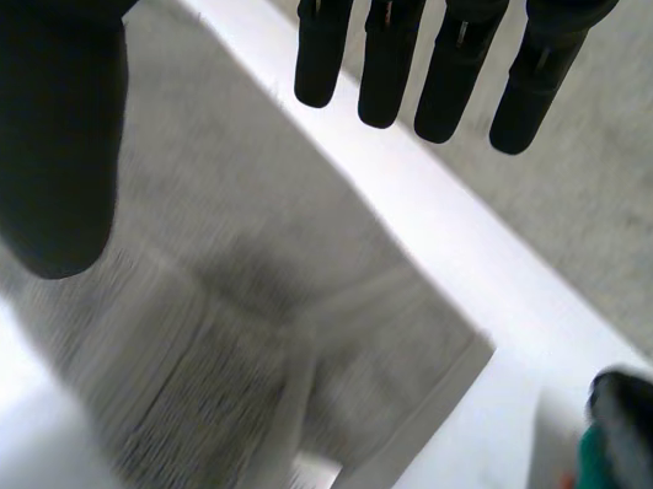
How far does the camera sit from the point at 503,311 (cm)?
46.5 centimeters.
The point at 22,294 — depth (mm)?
214 millimeters.
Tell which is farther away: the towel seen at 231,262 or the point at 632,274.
The point at 632,274.
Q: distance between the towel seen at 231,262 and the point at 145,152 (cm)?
9.9 centimeters.
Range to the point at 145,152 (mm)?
322 millimeters.
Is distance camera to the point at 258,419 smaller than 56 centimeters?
Yes.
